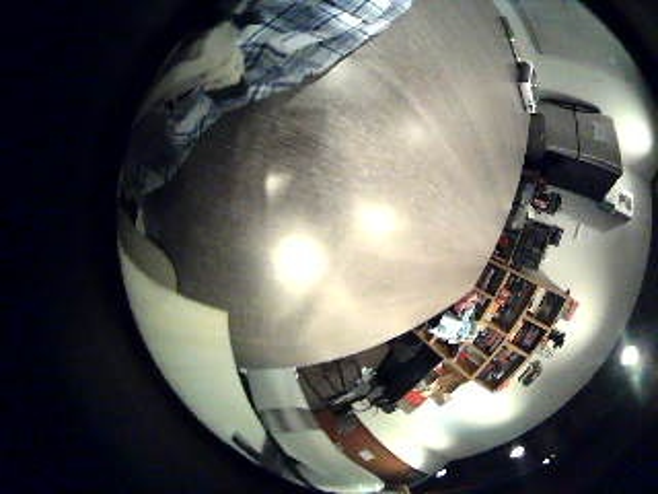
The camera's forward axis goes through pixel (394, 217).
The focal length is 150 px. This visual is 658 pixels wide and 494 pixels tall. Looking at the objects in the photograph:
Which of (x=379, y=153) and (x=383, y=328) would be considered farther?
(x=383, y=328)

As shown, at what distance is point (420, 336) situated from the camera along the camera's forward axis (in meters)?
1.857

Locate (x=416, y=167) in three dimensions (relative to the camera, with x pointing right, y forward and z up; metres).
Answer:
(0.021, 0.143, 0.048)

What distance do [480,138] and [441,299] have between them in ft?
1.023

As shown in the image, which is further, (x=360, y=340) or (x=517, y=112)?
(x=517, y=112)

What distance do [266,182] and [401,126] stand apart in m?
0.110

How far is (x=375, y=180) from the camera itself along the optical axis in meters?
0.121

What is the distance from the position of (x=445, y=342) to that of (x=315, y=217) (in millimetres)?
2599

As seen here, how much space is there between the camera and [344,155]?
0.100 metres

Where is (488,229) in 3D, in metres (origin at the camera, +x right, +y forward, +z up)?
(0.237, 0.353, -0.030)

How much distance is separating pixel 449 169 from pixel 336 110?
0.457ft

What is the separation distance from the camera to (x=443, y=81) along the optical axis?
129mm

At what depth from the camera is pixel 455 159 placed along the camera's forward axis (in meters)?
0.178

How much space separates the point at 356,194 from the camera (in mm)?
115

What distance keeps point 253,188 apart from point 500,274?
7.526ft

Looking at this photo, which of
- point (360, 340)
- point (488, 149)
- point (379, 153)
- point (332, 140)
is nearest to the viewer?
point (332, 140)

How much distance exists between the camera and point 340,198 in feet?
0.353

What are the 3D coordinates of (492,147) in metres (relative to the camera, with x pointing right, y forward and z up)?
(0.183, 0.242, 0.131)

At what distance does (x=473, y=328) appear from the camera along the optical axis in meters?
1.082

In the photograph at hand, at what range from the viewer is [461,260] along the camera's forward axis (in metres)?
0.291

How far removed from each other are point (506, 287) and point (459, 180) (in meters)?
1.984

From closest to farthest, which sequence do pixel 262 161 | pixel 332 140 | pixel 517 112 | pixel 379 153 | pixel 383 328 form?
pixel 262 161
pixel 332 140
pixel 379 153
pixel 383 328
pixel 517 112

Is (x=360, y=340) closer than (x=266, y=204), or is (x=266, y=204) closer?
(x=266, y=204)
